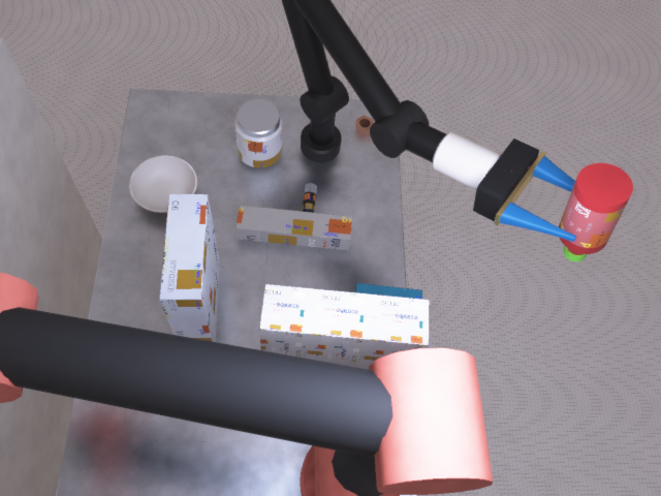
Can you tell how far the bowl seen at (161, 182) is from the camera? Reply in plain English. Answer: The bowl seen at (161, 182) has a depth from the camera of 118.2 centimeters.
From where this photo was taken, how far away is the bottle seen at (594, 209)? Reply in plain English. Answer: The bottle seen at (594, 209) is at a depth of 76.5 centimeters.
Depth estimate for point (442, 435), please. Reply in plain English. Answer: The scene depth at point (442, 435) is 59.7 centimeters.
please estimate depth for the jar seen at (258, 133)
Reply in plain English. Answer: From the viewpoint of this photo, the jar seen at (258, 133) is 112.4 centimeters away.
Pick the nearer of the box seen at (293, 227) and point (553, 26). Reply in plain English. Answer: When the box seen at (293, 227) and point (553, 26) are compared by distance to the camera, the closer is the box seen at (293, 227).
